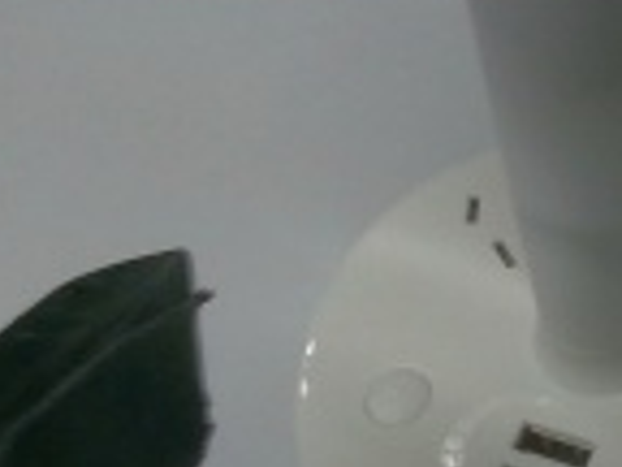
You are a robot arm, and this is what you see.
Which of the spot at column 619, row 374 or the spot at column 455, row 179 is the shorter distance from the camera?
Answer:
spot at column 619, row 374
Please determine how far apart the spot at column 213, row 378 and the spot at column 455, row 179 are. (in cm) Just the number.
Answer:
7.3
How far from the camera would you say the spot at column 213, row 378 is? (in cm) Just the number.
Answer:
22.6
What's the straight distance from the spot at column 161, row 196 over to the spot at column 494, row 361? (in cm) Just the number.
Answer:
13.0
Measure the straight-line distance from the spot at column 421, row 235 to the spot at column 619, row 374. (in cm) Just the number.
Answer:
5.4
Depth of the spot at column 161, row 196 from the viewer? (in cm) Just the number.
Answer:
27.2
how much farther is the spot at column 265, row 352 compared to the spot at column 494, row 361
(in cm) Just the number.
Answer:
5.7
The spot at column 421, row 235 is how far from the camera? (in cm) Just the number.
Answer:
19.4
